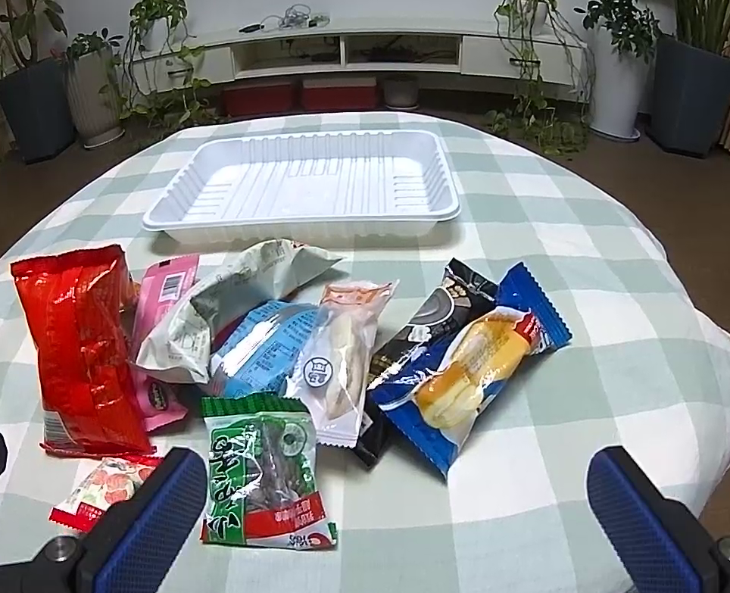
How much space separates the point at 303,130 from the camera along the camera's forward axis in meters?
0.580

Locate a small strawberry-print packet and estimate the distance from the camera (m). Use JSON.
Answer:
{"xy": [107, 486], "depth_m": 0.199}

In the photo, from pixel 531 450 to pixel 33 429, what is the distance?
0.312 m

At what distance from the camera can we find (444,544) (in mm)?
193

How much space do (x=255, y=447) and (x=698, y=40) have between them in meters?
2.384

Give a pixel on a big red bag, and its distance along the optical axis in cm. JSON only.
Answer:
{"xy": [83, 349], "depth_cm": 21.0}

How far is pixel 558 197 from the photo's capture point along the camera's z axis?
17.33 inches

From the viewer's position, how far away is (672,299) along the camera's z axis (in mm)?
310

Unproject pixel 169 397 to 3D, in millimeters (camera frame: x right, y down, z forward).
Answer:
(-113, 56, 246)

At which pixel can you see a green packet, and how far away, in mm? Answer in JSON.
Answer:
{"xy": [263, 477], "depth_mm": 201}

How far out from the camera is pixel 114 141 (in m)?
2.091

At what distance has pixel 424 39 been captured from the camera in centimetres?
192.4

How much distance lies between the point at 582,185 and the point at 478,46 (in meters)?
1.571

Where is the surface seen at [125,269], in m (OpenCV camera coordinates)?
(-0.140, -0.017, 0.246)

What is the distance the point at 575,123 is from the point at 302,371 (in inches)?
81.98

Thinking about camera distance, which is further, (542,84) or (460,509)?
(542,84)

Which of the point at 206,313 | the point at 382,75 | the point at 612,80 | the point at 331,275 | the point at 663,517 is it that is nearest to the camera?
the point at 663,517

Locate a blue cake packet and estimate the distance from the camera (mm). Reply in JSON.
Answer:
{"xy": [470, 371], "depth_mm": 235}

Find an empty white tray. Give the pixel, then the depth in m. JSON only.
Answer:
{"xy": [304, 189], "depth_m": 0.463}

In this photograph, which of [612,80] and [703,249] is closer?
[703,249]

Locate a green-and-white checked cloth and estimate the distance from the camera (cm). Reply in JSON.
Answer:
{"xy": [583, 263], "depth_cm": 35.2}

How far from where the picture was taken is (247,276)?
28.5 cm

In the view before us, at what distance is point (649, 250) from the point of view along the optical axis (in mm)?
365
